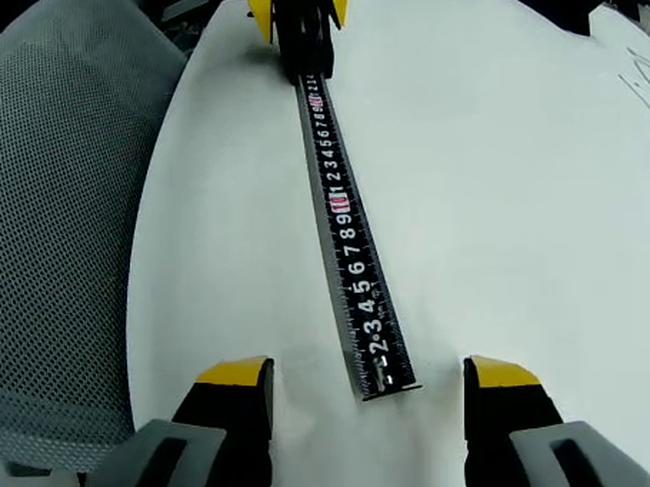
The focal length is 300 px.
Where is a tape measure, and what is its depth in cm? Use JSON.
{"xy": [362, 300], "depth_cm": 14.2}
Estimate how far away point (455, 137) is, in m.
0.21
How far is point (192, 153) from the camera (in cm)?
21.2
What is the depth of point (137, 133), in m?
0.23
